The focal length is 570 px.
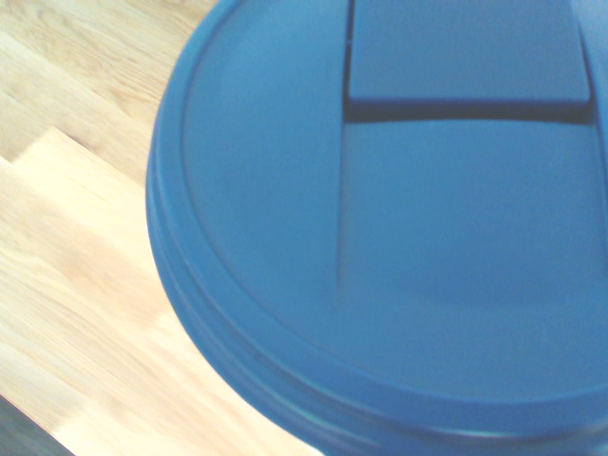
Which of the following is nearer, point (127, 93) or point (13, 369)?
point (13, 369)

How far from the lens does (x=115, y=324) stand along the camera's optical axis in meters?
0.489

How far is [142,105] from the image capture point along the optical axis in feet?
1.851

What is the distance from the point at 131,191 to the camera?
0.532 m

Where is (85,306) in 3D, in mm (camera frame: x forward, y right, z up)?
(493, -187, -71)

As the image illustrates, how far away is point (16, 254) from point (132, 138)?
146mm

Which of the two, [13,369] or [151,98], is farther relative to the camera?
[151,98]

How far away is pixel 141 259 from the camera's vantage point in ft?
1.674

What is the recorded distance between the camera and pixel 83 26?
0.592m

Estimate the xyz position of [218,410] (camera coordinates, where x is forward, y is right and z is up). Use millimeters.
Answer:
(468, -70, -152)

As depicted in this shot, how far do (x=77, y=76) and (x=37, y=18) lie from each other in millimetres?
84

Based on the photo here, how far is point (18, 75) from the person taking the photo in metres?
0.567

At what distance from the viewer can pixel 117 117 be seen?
0.558 m

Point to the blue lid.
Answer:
(398, 238)

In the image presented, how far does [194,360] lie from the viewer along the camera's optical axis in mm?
481

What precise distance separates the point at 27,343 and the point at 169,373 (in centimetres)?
12.0

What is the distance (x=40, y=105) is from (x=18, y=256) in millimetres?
151
